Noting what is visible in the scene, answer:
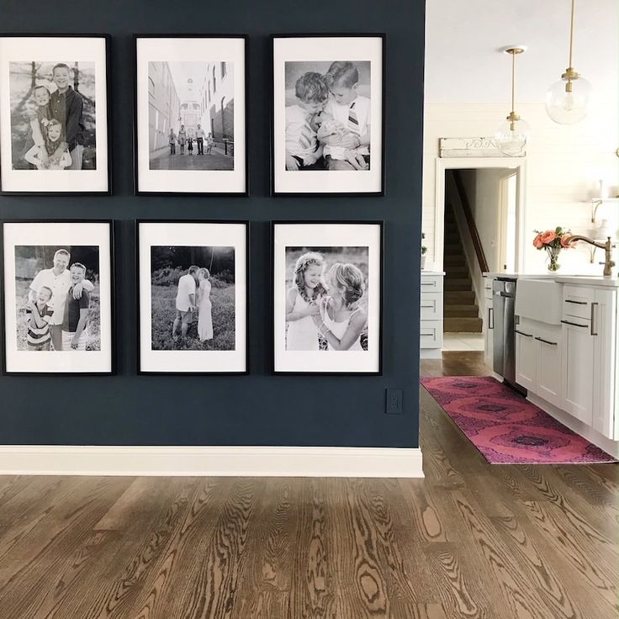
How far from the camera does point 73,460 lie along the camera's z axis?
3.11m

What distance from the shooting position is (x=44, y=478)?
3.06 m

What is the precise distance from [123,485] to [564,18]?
15.0 ft

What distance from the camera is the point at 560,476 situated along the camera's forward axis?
309cm

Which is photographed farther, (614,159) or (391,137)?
(614,159)

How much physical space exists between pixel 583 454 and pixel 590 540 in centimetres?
115

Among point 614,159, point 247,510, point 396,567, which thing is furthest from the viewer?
point 614,159

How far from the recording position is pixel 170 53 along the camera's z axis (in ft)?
9.77

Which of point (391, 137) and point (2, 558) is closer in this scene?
point (2, 558)

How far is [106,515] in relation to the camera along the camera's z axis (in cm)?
261

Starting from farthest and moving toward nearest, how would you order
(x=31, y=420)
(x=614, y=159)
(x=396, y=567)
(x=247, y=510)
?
1. (x=614, y=159)
2. (x=31, y=420)
3. (x=247, y=510)
4. (x=396, y=567)

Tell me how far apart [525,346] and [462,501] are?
2.19m

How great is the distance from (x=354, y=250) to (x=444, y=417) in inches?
69.3

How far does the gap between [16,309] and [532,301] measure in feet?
10.7

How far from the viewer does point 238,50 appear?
9.75ft

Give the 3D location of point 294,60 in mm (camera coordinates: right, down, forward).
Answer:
(-69, -1170, 2963)

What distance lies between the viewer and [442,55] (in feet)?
19.0

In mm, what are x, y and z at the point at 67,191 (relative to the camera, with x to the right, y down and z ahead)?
(-1157, -565, 3020)

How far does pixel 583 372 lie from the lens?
359 centimetres

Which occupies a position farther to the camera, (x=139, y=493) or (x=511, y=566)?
(x=139, y=493)

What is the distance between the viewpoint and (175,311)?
3.06 meters

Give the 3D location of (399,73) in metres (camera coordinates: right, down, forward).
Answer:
(0.43, -1.11, 2.98)

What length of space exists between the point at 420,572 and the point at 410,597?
171mm
